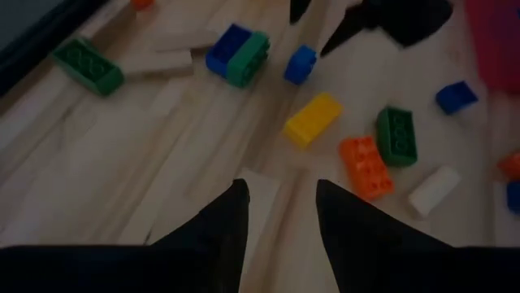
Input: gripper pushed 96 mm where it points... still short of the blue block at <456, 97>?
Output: Yes
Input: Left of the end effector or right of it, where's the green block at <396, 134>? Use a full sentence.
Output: With respect to the fingers, the green block at <396, 134> is located on the right.
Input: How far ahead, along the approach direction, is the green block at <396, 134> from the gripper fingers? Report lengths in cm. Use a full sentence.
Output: The approach-axis offset between the TCP and the green block at <396, 134> is 17.9 cm.
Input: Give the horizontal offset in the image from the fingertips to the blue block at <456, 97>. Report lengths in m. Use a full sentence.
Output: The sideways correction needed to align the end effector with the blue block at <456, 97> is 0.232 m right.
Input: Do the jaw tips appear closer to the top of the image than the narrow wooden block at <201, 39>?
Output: No.
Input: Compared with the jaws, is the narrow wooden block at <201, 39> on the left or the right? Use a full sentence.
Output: To grasp the narrow wooden block at <201, 39>, the jaws have to slide left.
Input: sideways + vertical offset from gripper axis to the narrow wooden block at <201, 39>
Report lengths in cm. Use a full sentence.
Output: Aligning the claw with the narrow wooden block at <201, 39> in the end effector's frame takes 8.4 cm left and 7.1 cm up.
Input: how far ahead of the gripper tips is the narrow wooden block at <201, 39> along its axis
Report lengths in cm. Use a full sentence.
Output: Measured along the approach axis, the fingertips are short of the narrow wooden block at <201, 39> by 24.4 cm.
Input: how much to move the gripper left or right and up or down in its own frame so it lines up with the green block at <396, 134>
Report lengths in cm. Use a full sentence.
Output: Aligning the claw with the green block at <396, 134> in the tool frame takes 13.6 cm right and 2.8 cm down.
